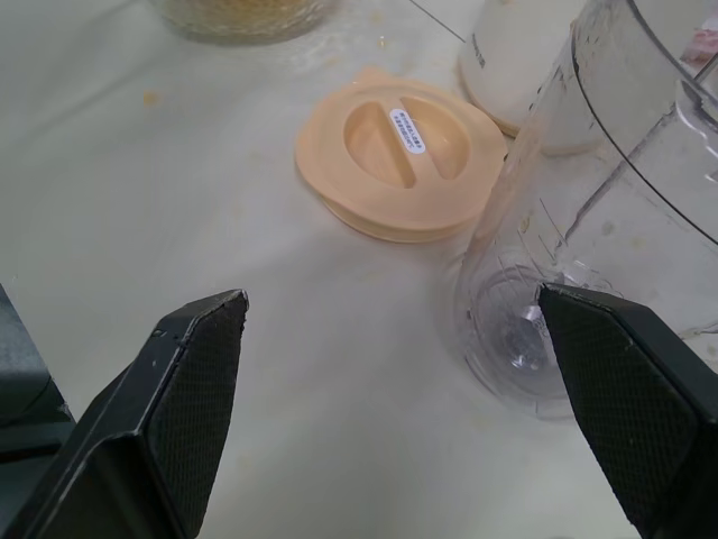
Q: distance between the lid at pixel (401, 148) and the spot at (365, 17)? 17.8 cm
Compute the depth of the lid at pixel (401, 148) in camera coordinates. 27.9 cm
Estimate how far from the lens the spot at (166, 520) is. 6.2 cm
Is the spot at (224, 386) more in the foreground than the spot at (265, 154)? Yes
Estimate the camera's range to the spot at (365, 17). 38.2 cm
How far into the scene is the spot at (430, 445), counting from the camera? 21.2 cm
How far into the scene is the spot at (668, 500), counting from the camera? 6.2 cm
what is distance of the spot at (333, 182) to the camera 26.6 cm
